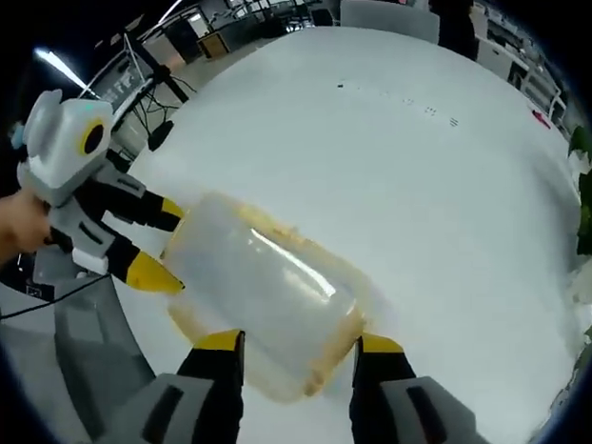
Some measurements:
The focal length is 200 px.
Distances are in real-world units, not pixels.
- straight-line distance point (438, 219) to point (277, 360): 231 mm
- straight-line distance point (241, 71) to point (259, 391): 739 mm
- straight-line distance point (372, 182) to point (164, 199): 233 mm
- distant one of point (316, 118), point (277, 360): point (316, 118)
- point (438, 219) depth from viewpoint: 184 mm
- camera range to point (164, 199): 176 mm
